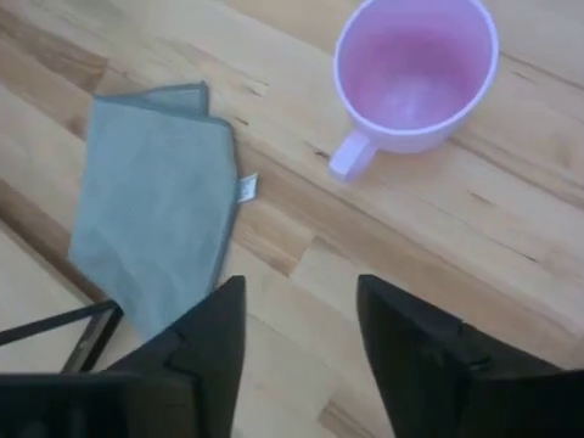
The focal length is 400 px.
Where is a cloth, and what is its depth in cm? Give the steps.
Location: (156, 217)
Opposite edges: (137, 329), (174, 87)
Size in pixels = sqrt((174 - 137)**2 + (329 - 87)**2) = 245 px
Actual size ~ 22.3 cm
Depth = focal length * actual size / size in pixels = 400 * 22.3 / 245 = 36.4 cm
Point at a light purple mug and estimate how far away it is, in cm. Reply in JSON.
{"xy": [415, 62], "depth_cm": 29.0}
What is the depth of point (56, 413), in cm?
3.6
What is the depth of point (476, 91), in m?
0.22
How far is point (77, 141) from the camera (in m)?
0.40
